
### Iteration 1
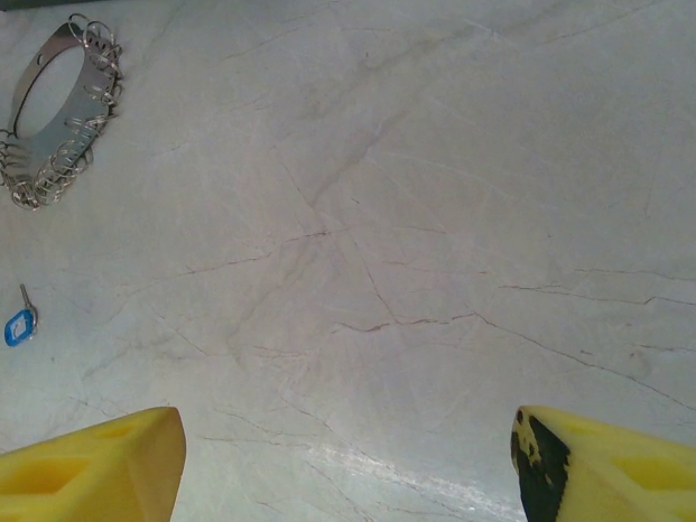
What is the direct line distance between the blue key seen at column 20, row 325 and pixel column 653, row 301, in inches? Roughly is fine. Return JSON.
{"result_in": 17}

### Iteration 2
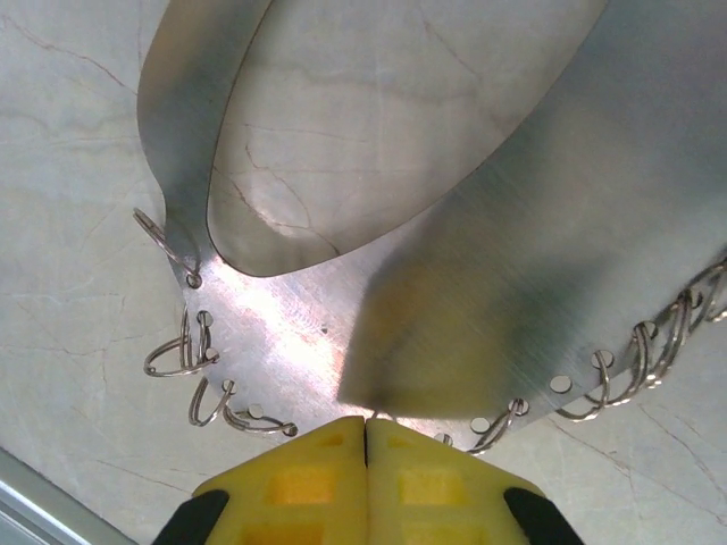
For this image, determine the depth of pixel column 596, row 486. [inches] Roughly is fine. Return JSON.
{"result_in": 5}
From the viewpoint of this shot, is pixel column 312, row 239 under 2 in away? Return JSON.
{"result": false}
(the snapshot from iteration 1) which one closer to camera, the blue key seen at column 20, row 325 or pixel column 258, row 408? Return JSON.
{"result": "pixel column 258, row 408"}
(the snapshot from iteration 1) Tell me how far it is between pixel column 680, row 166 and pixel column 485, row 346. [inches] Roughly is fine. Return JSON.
{"result_in": 4}
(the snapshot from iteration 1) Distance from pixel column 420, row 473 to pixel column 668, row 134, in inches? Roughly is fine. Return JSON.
{"result_in": 6}
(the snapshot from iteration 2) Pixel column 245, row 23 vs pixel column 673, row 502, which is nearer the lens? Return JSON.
{"result": "pixel column 245, row 23"}
